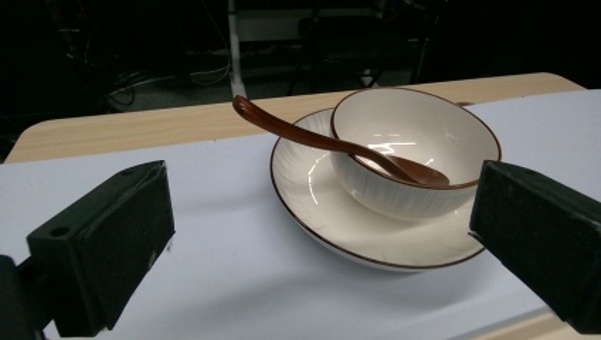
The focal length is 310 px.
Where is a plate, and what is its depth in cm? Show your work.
Position in the image: (389, 244)
Opposite edges: (272, 183), (478, 252)
Size in pixels = sqrt((478 - 272)^2 + (252 - 183)^2) = 217 px
Real size ≈ 14.4 cm
Distance = focal length * real size / size in pixels = 310 * 14.4 / 217 = 20.6 cm
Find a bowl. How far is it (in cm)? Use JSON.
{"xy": [403, 122], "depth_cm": 25.5}
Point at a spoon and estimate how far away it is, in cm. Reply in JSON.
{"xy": [401, 172], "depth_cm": 20.3}
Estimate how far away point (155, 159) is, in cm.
28.3
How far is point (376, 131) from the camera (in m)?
0.25
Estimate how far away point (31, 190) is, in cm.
24.4
